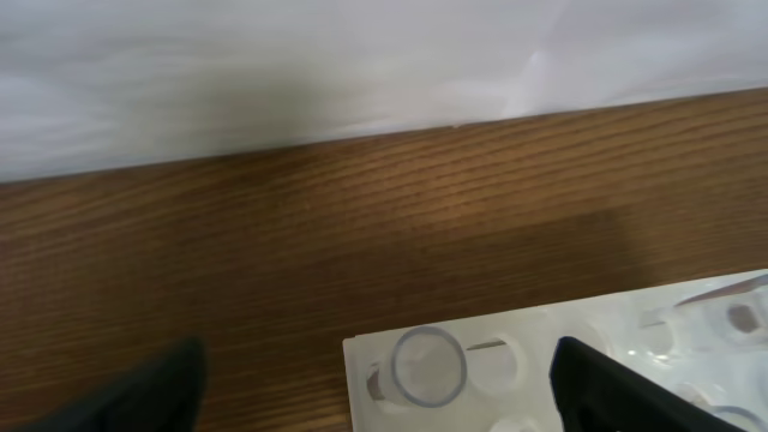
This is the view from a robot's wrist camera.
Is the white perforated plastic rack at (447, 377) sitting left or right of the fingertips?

right

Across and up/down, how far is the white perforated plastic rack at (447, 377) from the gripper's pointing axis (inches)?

right: 0.8 in; down: 0.9 in

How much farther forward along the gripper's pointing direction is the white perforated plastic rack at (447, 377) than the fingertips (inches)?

0.6 in

